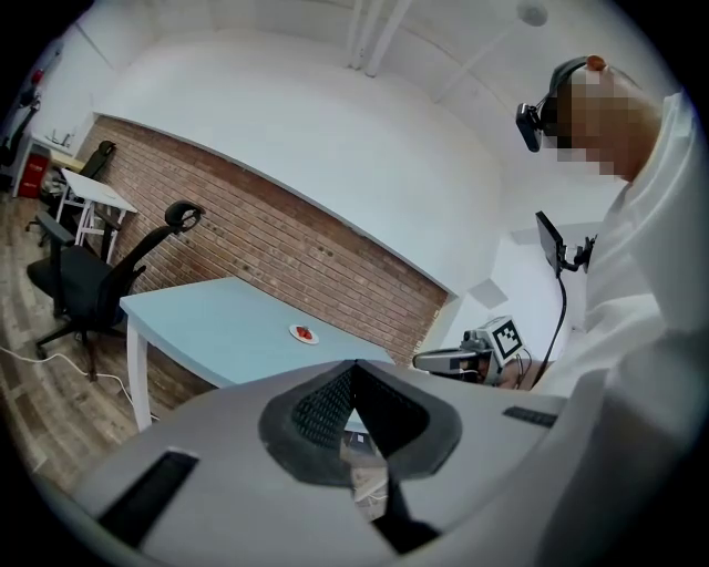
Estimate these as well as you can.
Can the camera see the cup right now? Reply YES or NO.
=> NO.
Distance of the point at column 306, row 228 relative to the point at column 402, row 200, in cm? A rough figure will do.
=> 68
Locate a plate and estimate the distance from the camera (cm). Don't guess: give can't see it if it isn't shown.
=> column 304, row 333, 76 cm
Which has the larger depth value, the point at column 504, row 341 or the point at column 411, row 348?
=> point at column 411, row 348
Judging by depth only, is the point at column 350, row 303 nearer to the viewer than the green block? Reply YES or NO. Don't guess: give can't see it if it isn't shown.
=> can't see it
